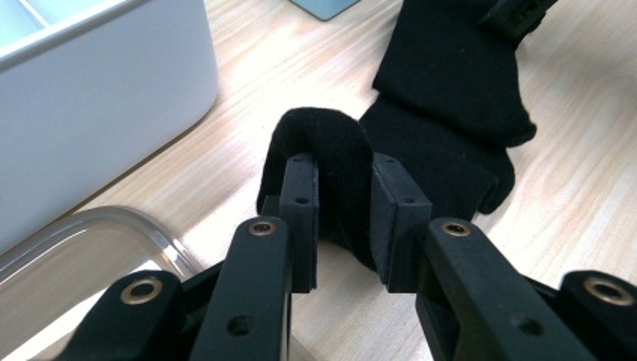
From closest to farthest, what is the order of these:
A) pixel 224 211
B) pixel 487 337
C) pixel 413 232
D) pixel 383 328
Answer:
pixel 487 337 < pixel 413 232 < pixel 383 328 < pixel 224 211

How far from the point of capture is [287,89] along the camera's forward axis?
0.639 ft

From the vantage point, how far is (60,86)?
0.106 metres

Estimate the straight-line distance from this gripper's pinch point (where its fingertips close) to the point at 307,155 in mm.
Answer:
17

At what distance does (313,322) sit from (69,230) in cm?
11.6

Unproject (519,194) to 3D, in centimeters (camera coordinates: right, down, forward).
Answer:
(10.5, 0.7, 17.0)

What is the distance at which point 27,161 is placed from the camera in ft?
0.378

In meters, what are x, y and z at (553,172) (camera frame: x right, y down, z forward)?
(0.130, -0.005, 0.179)

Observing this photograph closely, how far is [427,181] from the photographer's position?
0.494ft

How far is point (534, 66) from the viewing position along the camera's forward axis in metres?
0.218

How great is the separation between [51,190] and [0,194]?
0.016 metres

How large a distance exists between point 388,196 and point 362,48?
160 mm

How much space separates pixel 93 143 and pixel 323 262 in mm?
108

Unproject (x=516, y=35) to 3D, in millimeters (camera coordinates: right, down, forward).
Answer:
(123, -90, 201)

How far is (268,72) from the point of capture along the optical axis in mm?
200

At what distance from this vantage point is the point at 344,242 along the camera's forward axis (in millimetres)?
148

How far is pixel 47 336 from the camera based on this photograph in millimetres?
127

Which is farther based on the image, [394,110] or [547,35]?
[547,35]

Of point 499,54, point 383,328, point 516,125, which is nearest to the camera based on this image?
point 383,328

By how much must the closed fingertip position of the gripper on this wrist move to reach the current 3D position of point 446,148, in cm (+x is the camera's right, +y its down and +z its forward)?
(5.8, -1.9, 6.1)

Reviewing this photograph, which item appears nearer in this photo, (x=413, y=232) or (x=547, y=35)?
(x=413, y=232)

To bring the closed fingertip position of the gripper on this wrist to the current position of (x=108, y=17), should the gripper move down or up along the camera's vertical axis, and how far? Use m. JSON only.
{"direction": "up", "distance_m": 0.053}

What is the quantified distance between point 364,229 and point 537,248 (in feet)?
0.335

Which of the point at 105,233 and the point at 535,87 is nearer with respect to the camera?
the point at 105,233

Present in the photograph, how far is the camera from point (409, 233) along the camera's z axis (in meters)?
0.082

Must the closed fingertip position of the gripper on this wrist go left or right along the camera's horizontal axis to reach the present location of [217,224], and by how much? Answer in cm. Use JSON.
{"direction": "left", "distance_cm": 5.7}

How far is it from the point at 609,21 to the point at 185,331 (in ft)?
1.124
